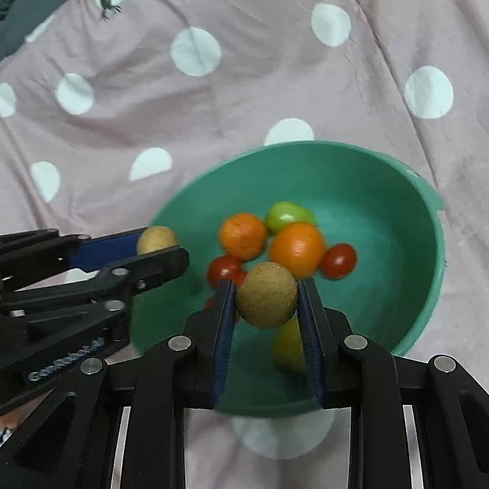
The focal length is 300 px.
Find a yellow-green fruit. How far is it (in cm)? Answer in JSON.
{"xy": [266, 298], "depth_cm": 10.6}
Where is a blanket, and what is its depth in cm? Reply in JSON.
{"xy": [384, 21], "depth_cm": 32.1}
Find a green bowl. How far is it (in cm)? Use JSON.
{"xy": [365, 200], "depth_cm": 23.3}
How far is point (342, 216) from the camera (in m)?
0.256
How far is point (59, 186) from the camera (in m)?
0.395
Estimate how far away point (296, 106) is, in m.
0.400
